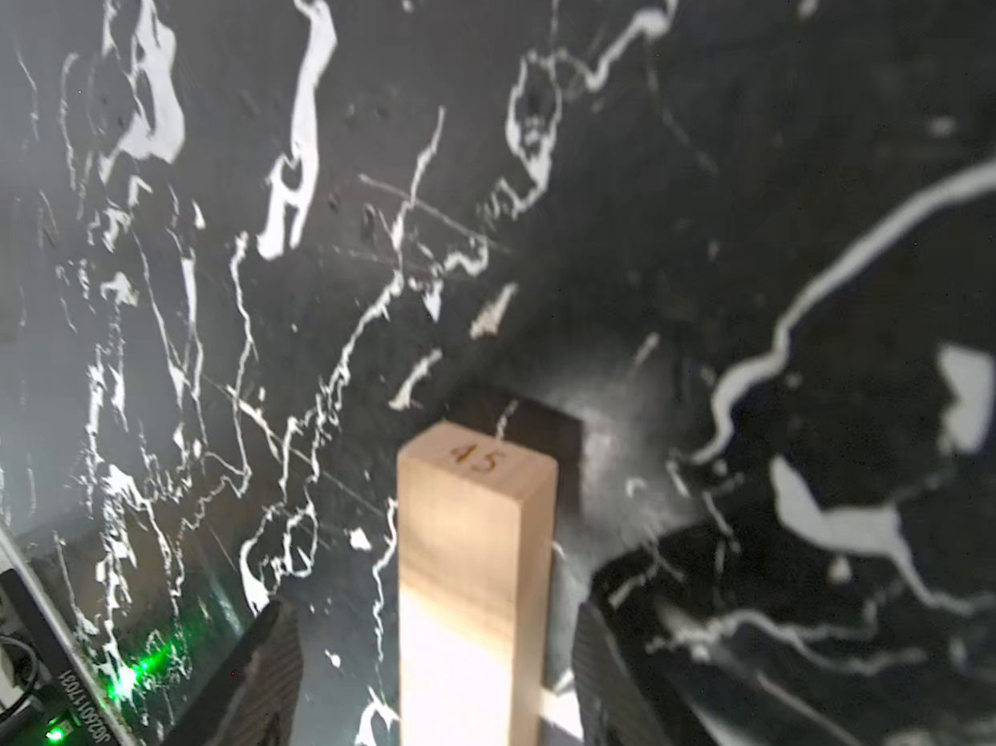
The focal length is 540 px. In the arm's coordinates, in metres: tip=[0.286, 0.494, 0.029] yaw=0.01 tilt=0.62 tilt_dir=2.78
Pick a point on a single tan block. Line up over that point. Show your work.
Single tan block: pixel (475, 582)
Spot straight below the gripper: (443, 625)
Error right in the image ≈ 0.008 m
Error up in the image ≈ 0.014 m
Image right, in the arm's axes = (cos(yaw), sin(yaw)) = (cos(0.01), sin(0.01)) = (1.000, 0.010)
Image up, in the arm's axes = (-sin(yaw), cos(yaw)) = (-0.010, 1.000)
Move = error right × image right + error up × image up = 0.008 × (1.000, 0.010) + 0.014 × (-0.010, 1.000) = (0.008, 0.014) m
Target = tip + move = (0.286, 0.494) + (0.008, 0.014) = (0.294, 0.508) m
Length of the move = √(0.008² + 0.014²) = 0.016 m
Lined up to begin with (within 0.02 m)? 0.016 < 0.02, so yes
